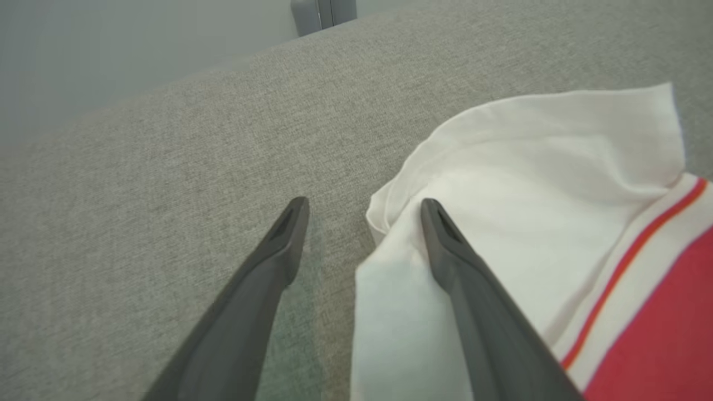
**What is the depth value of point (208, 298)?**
10 cm

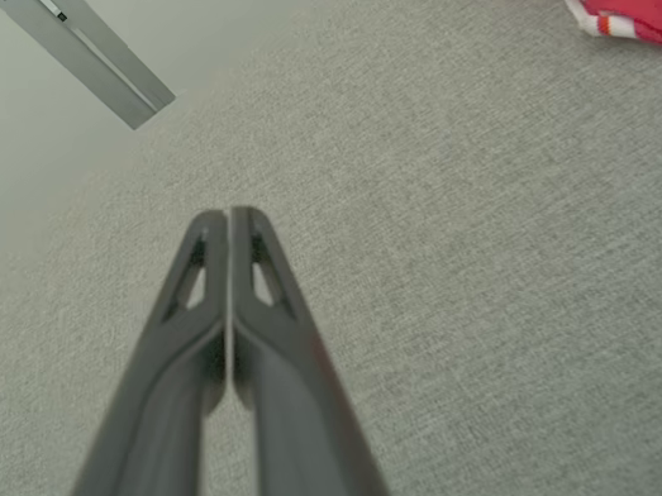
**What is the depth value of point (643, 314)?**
19 cm

